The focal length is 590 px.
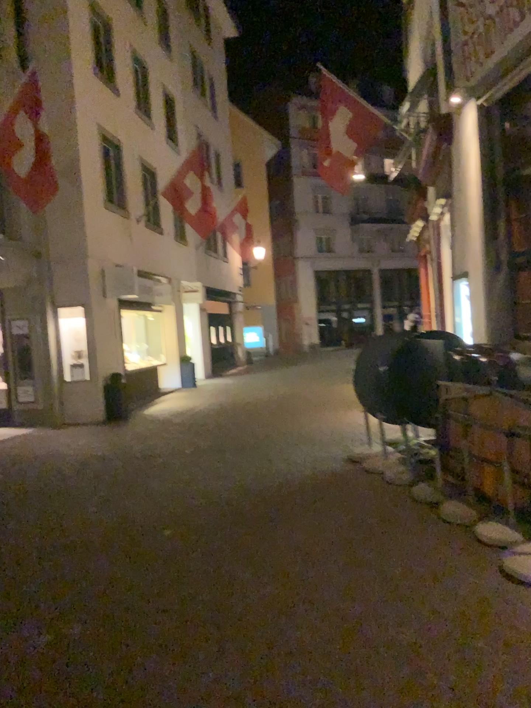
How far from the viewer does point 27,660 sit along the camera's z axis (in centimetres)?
290

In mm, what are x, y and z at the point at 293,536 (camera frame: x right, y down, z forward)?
(195, 1289, 3996)

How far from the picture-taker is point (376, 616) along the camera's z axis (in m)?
2.85

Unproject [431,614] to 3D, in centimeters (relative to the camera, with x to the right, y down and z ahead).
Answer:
(79, 127, 280)

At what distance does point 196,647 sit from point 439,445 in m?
2.68

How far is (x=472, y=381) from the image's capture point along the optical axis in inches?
177

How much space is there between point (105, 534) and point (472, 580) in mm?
2763

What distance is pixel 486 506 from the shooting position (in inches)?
152

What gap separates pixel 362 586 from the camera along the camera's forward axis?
10.4 feet

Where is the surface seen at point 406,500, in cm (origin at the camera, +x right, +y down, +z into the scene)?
(106, 114, 438)

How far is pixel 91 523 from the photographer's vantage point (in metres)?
4.87

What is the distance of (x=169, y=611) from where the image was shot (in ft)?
10.4

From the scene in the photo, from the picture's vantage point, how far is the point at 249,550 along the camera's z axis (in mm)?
3852

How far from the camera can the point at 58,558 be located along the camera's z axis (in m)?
4.16
